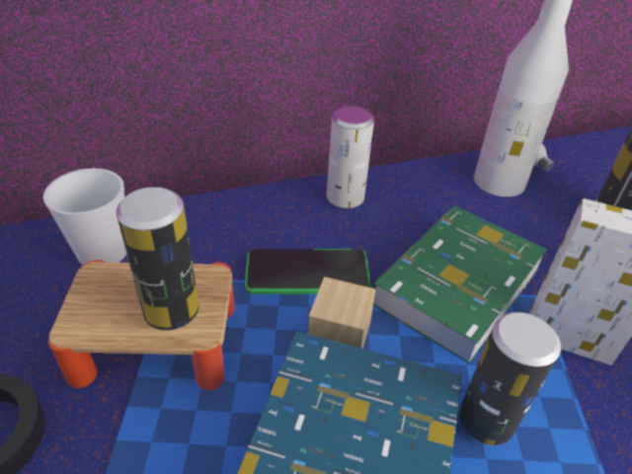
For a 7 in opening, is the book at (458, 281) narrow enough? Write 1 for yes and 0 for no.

1

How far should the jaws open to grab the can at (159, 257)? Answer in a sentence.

The width of the can at (159, 257) is 2 in.

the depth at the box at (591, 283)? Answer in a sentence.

The scene depth at the box at (591, 283) is 21 in.

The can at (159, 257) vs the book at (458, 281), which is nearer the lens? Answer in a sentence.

From the camera's viewpoint, the closer of the can at (159, 257) and the book at (458, 281) is the can.

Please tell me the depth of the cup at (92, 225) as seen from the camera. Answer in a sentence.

The photo places the cup at (92, 225) at a depth of 24 in.

